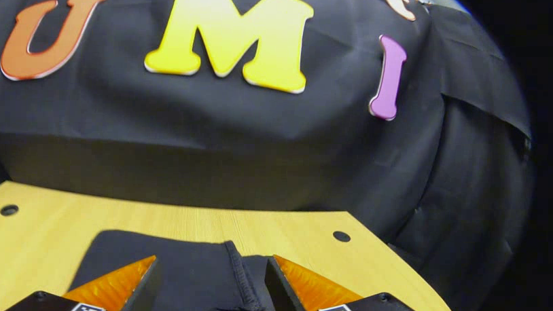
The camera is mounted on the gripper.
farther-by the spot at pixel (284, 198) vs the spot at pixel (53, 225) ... 30 cm
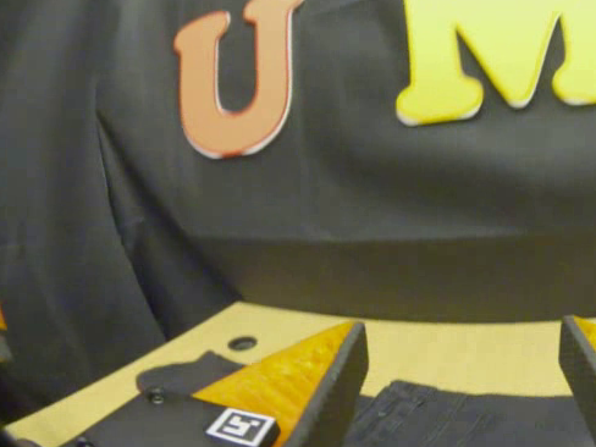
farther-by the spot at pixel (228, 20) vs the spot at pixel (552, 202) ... 20 cm
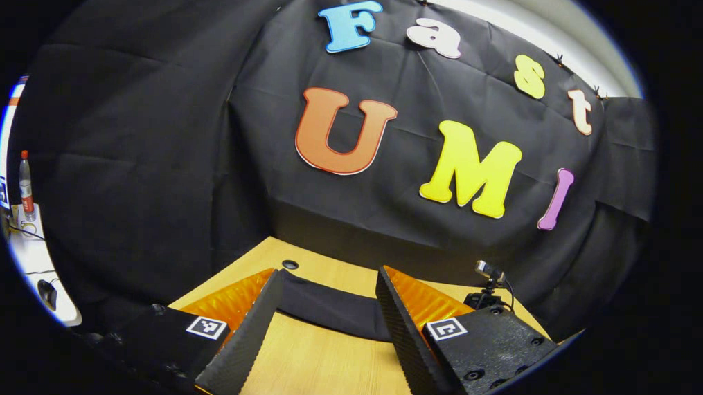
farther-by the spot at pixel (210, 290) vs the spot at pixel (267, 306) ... 28 cm
